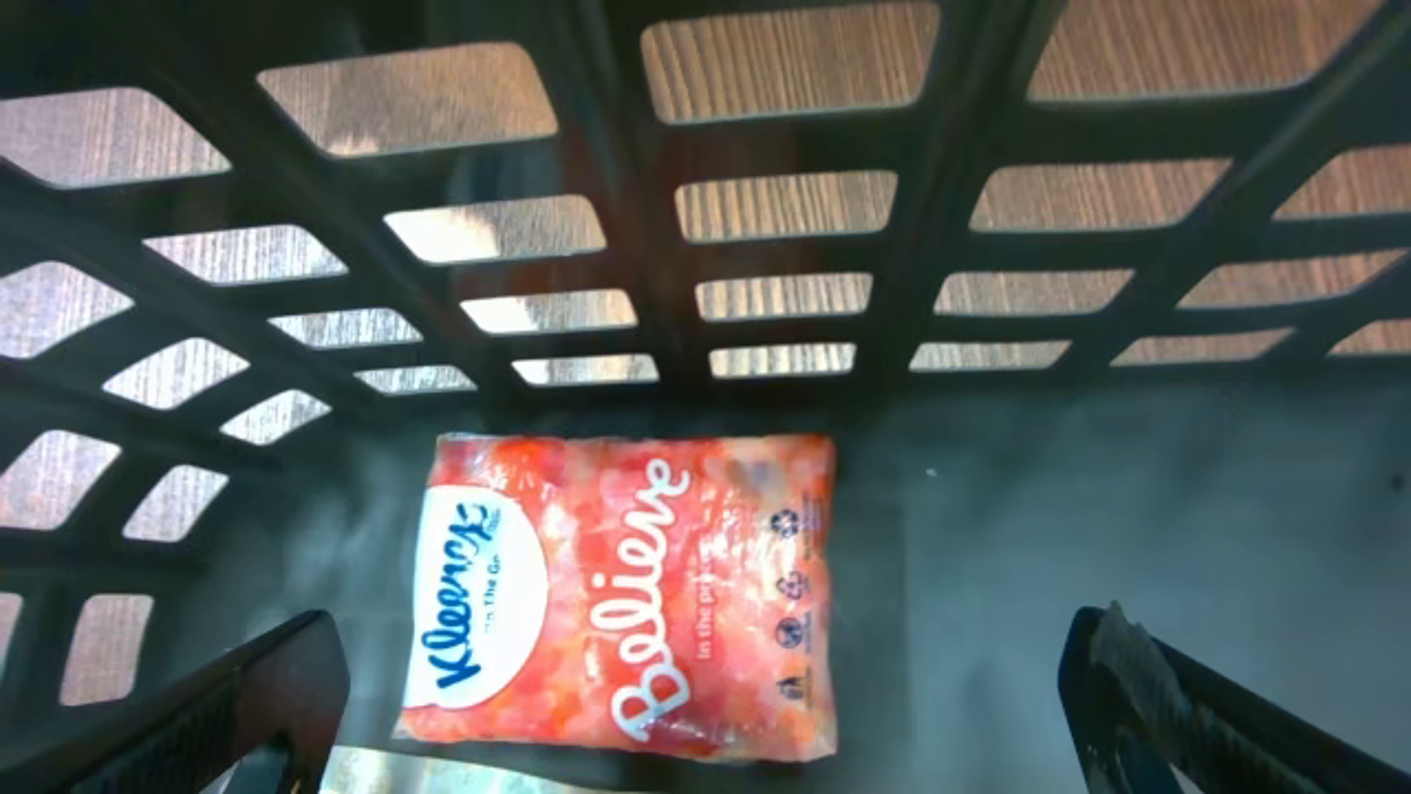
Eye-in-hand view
[INFO] length (the bag) (inches): 2.7
[INFO] the bag grasp width (inches): 1.9
